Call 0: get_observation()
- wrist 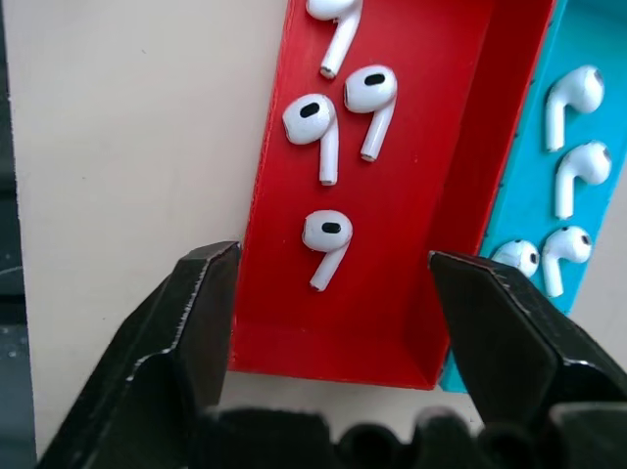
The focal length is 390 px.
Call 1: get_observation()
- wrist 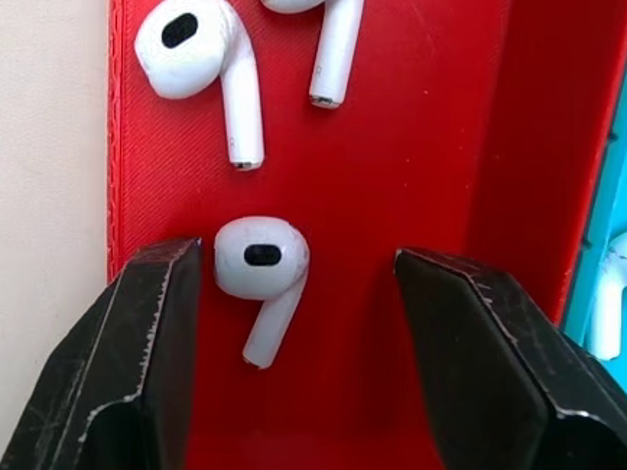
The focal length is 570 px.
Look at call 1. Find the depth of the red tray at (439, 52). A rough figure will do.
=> It's 10 centimetres away.
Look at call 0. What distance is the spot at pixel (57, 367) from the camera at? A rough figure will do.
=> Roughly 14 centimetres from the viewpoint.
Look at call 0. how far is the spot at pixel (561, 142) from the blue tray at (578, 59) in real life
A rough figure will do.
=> About 3 centimetres.
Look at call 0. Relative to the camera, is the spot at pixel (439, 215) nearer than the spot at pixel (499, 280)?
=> nope
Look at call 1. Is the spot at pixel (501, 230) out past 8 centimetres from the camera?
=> yep
